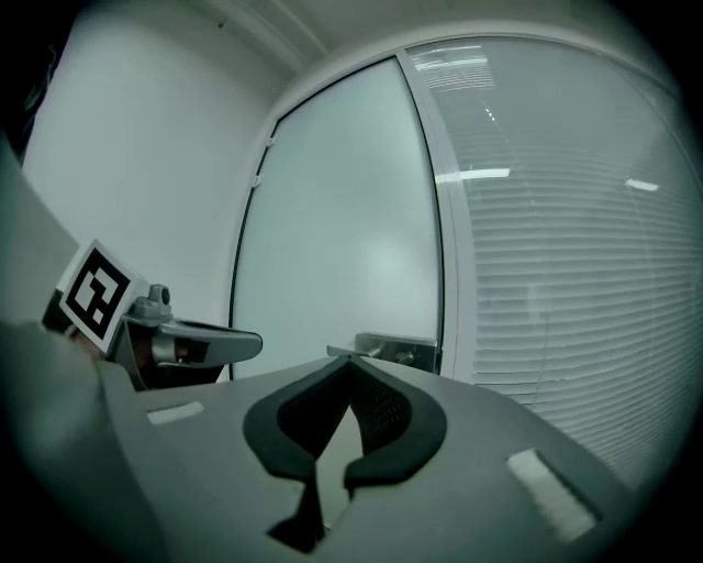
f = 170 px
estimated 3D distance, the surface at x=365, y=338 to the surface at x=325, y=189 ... 45.6 cm.
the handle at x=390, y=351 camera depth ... 30.1 cm.
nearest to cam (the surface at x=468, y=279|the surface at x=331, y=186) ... The surface at x=468, y=279.
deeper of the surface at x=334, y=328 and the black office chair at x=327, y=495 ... No black office chair visible.
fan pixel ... Not in the image.
